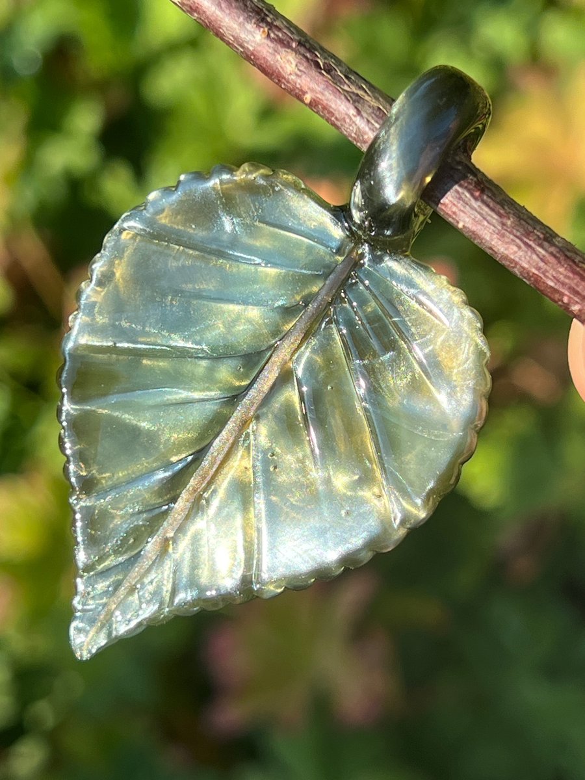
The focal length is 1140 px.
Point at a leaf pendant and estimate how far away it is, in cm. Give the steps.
Position in the image: (266, 381)
Opposite edges: (78, 656), (467, 81)
Size in pixels = sqrt((467 - 78)**2 + (656 - 81)**2) = 694 px
Real size ~ 5.9 cm
Depth = focal length * real size / size in pixels = 1140 * 5.9 / 694 = 9.7 cm
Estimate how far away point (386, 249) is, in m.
0.095
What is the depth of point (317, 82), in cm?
9.3
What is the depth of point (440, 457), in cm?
9.4
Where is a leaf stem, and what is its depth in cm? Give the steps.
Position in the image: (226, 437)
Opposite edges: (79, 656), (354, 247)
Size in pixels = sqrt((354 - 79)**2 + (656 - 247)**2) = 493 px
Real size ~ 4.2 cm
Depth = focal length * real size / size in pixels = 1140 * 4.2 / 493 = 9.7 cm
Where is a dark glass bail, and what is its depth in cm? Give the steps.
Position in the image: (415, 153)
Opposite edges: (365, 238), (463, 73)
Size in pixels = sqrt((463 - 365)**2 + (238 - 73)**2) = 192 px
Real size ~ 1.5 cm
Depth = focal length * real size / size in pixels = 1140 * 1.5 / 192 = 8.9 cm
